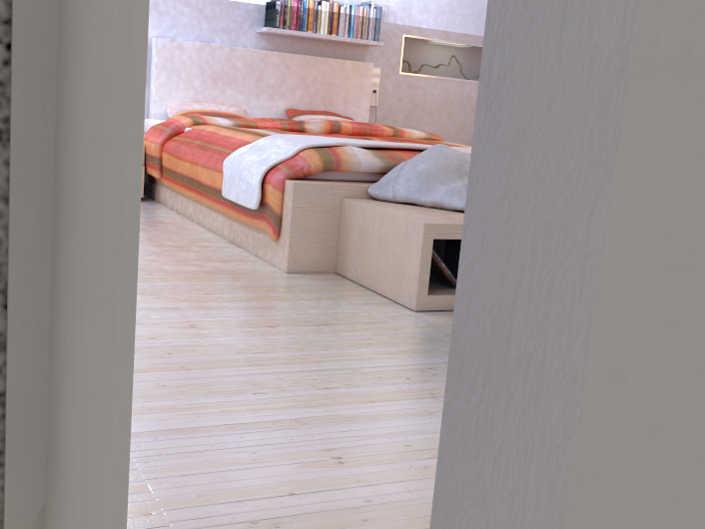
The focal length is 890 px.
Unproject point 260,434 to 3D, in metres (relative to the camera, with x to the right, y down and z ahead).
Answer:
(-0.19, 0.34, 1.79)

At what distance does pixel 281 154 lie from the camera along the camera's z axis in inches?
145

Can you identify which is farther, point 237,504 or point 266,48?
point 266,48

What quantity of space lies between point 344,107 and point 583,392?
6.02 metres

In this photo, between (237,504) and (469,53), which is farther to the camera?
(469,53)

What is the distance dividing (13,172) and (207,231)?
326cm

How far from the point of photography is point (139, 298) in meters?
2.84

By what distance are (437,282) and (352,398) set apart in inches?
49.6

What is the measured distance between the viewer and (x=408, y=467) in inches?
66.4

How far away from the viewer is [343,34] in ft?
21.0

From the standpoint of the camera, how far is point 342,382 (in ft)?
7.11

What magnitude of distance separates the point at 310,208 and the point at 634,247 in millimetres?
2749

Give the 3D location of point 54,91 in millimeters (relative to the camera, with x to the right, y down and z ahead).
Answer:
(-372, -216, 1114)

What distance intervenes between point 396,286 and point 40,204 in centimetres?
206

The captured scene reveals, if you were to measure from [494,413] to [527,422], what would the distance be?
53 millimetres

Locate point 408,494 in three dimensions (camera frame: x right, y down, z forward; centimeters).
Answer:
(10, 41, 157)

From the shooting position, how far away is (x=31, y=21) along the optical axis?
3.57ft

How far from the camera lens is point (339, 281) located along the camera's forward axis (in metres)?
3.40

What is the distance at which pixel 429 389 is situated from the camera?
2175 millimetres

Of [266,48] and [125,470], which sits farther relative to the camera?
[266,48]

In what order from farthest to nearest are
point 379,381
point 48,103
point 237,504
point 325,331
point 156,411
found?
point 325,331
point 379,381
point 156,411
point 237,504
point 48,103

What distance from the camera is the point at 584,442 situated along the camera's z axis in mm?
770

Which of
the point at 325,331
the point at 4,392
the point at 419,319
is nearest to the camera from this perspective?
the point at 4,392
